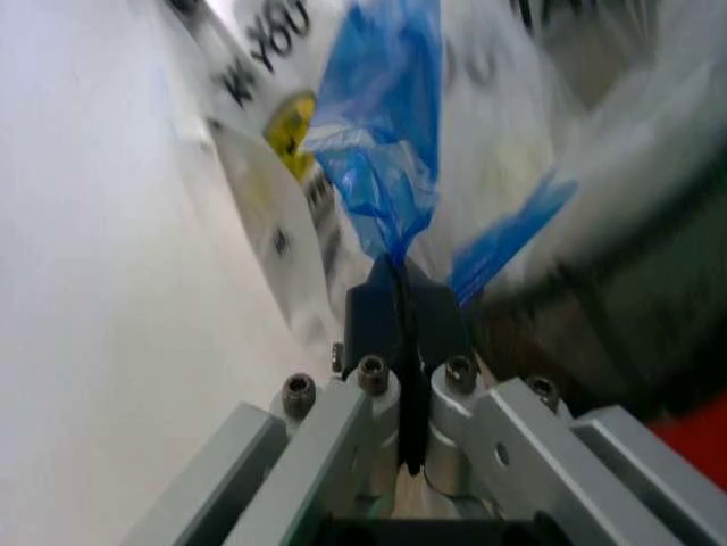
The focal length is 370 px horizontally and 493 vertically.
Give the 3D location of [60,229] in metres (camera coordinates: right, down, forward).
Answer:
(-0.313, -0.035, 0.375)

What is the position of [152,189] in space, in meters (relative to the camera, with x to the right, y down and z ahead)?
(-0.239, -0.072, 0.414)

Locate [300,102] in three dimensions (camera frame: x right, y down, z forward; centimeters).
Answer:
(-8.0, -16.3, 46.5)

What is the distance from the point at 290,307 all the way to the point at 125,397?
19.2cm

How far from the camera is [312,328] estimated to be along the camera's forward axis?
0.448 m

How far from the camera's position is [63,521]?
37.2 centimetres

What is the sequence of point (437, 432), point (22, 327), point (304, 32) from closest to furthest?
point (437, 432), point (22, 327), point (304, 32)

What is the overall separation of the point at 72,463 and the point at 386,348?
434 mm

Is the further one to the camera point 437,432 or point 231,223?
point 231,223

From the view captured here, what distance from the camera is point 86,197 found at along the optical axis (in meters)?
0.386

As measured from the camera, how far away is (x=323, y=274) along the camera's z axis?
48.8cm

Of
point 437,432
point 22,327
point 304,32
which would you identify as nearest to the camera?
point 437,432

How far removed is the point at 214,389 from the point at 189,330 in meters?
0.061

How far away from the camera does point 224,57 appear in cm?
44.1

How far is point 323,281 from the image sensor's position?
484 mm

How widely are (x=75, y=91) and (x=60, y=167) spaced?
63 mm

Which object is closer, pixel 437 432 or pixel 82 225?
pixel 437 432

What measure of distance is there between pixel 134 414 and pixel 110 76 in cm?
27.8

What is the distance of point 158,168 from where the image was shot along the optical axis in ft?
1.368

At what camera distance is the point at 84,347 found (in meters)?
0.383

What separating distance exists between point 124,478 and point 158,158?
0.267m

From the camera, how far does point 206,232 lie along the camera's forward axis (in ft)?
1.442

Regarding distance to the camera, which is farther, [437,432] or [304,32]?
[304,32]
